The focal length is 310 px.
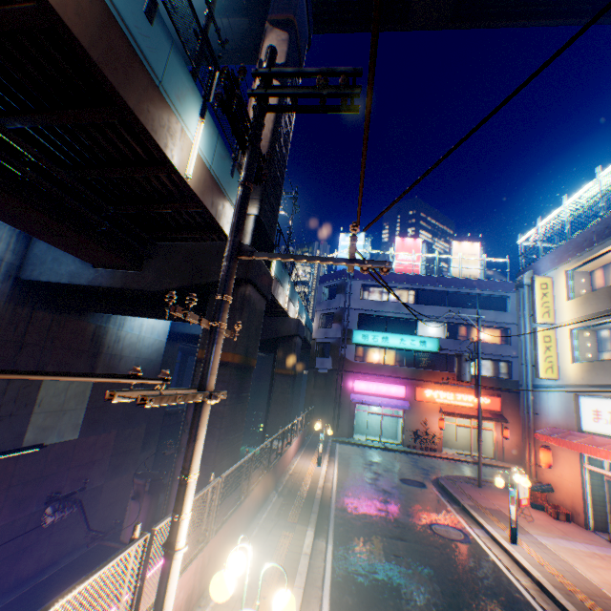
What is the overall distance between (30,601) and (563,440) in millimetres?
23542

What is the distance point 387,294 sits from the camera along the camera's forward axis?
30.4 metres

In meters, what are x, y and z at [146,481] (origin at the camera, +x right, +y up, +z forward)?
(-4.59, -5.08, 8.81)

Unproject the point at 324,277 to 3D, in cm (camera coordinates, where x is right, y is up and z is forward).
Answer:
(202, 306, 3322)

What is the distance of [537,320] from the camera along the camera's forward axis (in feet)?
51.3

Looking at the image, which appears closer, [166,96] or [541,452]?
[166,96]

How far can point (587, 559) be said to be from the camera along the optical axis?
988 centimetres

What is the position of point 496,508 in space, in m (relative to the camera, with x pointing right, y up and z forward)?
(8.56, -9.07, 13.66)

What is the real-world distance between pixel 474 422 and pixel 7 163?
34938 mm

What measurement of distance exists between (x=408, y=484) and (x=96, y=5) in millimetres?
20421

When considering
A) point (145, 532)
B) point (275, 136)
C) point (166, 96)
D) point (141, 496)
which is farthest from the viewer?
point (275, 136)

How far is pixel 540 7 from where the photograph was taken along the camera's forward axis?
17.0m

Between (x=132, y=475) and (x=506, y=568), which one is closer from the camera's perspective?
(x=506, y=568)

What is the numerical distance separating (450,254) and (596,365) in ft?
73.5

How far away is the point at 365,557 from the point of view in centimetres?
876

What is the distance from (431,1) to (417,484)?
26.6m

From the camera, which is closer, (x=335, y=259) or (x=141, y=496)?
(x=335, y=259)

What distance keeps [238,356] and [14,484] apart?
11.7 meters

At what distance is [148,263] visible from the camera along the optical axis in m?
12.0

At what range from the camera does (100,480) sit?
1811 centimetres

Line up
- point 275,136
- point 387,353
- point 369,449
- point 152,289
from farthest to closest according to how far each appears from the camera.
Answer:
point 387,353 > point 369,449 > point 275,136 > point 152,289

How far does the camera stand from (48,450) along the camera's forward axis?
14.6m

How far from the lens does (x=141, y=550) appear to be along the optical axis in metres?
3.98
